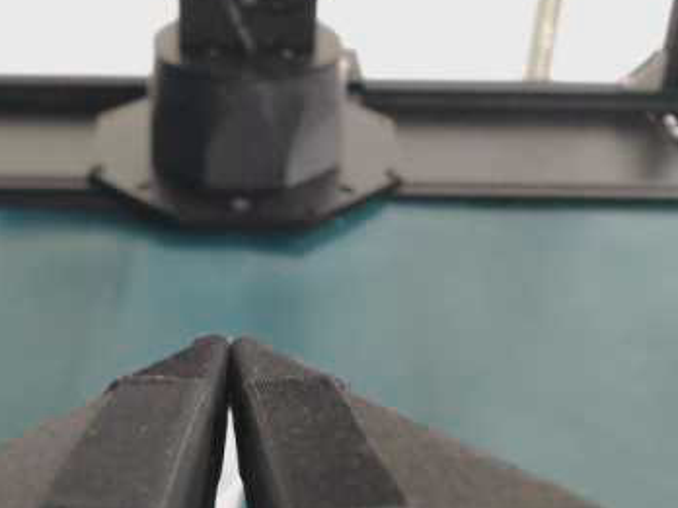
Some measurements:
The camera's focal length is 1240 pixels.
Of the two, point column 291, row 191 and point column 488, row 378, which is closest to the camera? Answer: Point column 488, row 378.
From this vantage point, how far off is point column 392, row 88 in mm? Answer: The camera is 932 mm from point column 392, row 88.
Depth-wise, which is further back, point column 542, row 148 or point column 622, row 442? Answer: Point column 542, row 148 is further.
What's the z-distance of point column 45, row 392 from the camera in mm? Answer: 583 mm, roughly.
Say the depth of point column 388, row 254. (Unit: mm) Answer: Close to 724 mm.
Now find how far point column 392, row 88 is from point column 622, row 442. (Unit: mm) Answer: Somewhere around 423 mm.
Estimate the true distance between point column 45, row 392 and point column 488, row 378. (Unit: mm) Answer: They're about 216 mm apart.
